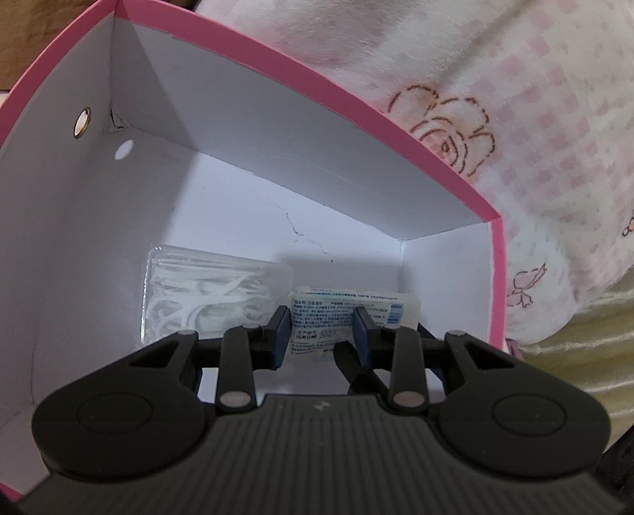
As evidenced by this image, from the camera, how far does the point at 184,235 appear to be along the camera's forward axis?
17.7 cm

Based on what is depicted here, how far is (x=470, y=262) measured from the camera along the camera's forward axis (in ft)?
0.704

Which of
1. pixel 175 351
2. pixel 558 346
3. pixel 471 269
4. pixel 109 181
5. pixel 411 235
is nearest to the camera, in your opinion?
pixel 175 351

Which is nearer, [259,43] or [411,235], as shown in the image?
[259,43]

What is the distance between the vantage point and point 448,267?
0.233 metres

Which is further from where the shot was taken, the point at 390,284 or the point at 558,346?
the point at 558,346

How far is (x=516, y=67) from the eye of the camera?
136 millimetres

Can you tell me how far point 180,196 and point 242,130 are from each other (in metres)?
0.061

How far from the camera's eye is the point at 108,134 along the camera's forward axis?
0.489ft

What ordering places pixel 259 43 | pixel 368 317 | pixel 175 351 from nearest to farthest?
pixel 175 351, pixel 259 43, pixel 368 317

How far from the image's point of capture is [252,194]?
0.684 ft

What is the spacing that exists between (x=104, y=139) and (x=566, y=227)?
0.412 metres

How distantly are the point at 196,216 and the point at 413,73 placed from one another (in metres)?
0.165

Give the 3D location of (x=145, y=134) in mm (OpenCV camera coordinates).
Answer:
(-120, -76, 168)

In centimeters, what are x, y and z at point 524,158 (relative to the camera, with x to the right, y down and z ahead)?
(16.4, -6.9, 18.9)

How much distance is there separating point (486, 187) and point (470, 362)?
0.189 m

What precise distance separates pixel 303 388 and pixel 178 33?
23.2 cm

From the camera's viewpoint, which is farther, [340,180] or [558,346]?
[558,346]

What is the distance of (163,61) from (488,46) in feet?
0.610

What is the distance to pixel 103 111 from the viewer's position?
131mm

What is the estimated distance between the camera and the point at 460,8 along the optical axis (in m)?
0.113

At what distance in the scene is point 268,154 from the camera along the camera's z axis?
0.603ft

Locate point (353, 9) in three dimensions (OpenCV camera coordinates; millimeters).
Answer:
(18, -126, 121)
